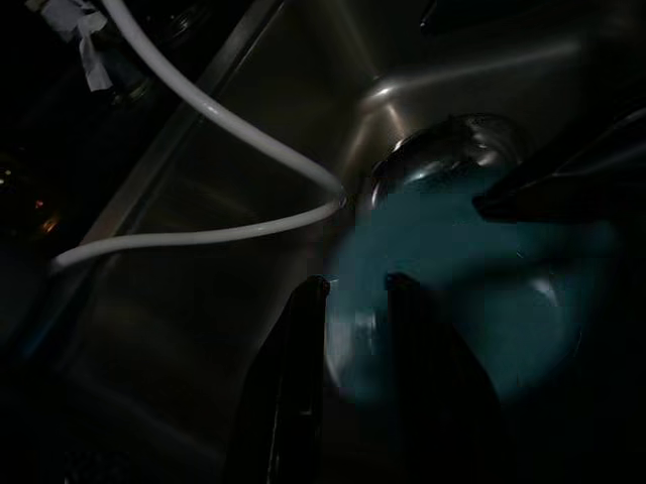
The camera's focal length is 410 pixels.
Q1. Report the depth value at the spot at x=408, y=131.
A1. roughly 505 mm

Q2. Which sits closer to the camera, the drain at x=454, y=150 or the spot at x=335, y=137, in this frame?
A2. the drain at x=454, y=150

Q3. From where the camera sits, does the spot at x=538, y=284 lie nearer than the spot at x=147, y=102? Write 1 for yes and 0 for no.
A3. 1

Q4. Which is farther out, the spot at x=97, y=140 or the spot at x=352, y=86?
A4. the spot at x=352, y=86

